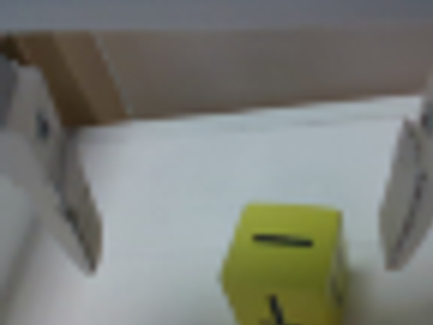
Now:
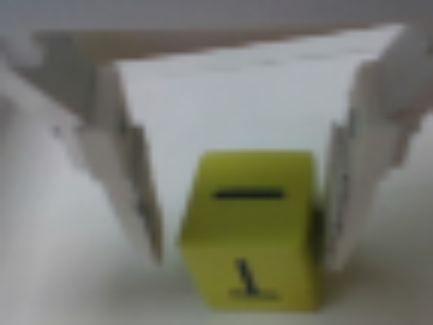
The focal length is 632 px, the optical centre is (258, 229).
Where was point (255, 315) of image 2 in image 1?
out of view
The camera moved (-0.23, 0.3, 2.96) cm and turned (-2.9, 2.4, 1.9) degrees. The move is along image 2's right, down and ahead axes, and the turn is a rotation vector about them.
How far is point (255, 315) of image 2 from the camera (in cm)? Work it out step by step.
Same point in image 1: out of view, so can't triangulate
Depth ≈ 18.8 cm
